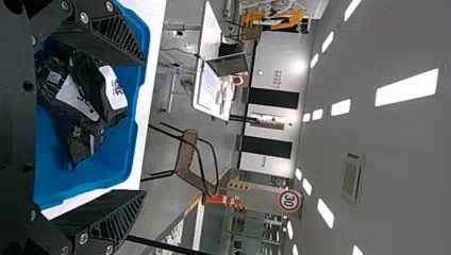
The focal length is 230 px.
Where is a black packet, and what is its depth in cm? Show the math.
Location: (93, 73)
Endpoints: (85, 95), (115, 75)
Size in pixels = sqrt((115 - 85)**2 + (95 - 75)**2) = 36 px
Real size ~ 5.5 cm
Distance = focal length * real size / size in pixels = 230 * 5.5 / 36 = 35.1 cm
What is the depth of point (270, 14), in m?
5.635
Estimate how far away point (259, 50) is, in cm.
915.4
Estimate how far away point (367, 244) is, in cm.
323.0
